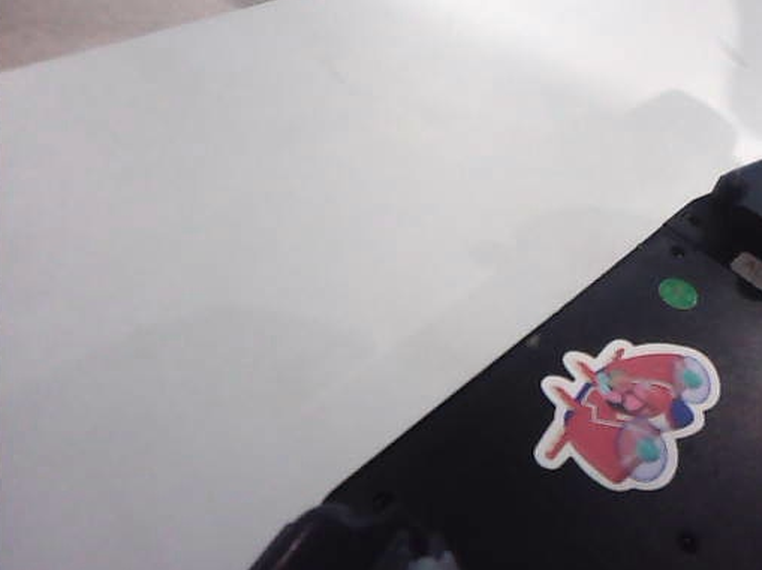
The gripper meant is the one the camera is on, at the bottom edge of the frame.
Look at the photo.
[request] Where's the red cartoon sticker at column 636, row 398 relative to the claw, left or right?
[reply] right
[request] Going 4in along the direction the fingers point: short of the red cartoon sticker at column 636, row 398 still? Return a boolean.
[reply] false
